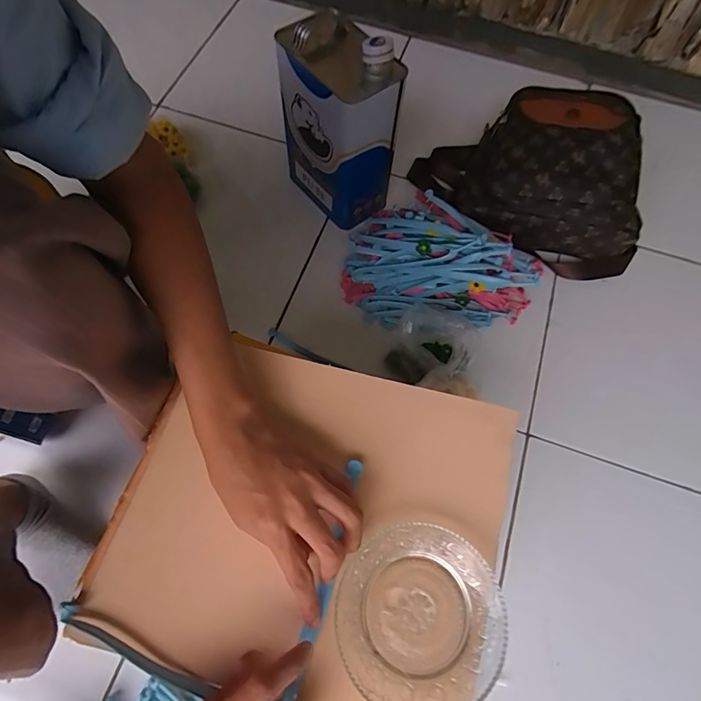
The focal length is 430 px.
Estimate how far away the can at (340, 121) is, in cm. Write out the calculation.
Edges: (325, 11), (348, 230)
Physical size ~ 33.7 cm
Size in the image = sqrt((348 - 325)**2 + (230 - 11)**2) = 220 px
Depth = focal length * physical size / size in the image = 430 * 33.7 / 220 = 65.9 cm
